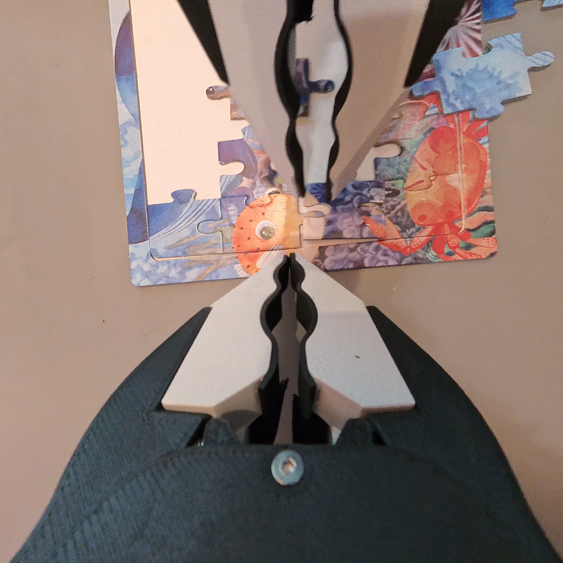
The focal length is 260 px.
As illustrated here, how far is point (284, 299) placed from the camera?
0.520 feet

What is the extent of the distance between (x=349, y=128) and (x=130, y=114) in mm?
144

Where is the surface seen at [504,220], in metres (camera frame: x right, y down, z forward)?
(0.125, -0.033, 0.143)

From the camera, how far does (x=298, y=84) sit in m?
0.156

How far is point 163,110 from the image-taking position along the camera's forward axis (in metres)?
0.167

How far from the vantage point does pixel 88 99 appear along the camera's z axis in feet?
0.566

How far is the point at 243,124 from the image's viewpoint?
16.1 cm

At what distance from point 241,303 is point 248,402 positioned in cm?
3.8

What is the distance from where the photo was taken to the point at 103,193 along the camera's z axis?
17.2cm

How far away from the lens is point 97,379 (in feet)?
0.565

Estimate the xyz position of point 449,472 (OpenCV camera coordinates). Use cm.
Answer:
(3.3, 3.8, 5.0)

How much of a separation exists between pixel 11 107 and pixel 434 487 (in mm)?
284

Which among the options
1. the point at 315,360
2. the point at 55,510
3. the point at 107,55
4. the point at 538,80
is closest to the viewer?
the point at 55,510

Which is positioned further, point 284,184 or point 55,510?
point 284,184

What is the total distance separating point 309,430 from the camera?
156mm

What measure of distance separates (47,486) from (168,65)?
279 millimetres

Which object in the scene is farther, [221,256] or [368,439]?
[221,256]

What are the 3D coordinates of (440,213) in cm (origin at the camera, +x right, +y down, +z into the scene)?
(9.1, -3.8, 14.7)

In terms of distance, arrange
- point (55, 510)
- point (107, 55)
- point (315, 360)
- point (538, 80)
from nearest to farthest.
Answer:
point (55, 510), point (315, 360), point (538, 80), point (107, 55)

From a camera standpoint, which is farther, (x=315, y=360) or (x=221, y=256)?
(x=221, y=256)

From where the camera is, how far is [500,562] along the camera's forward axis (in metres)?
0.037

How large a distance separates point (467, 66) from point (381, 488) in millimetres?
203

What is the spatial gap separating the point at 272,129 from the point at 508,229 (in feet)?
0.455
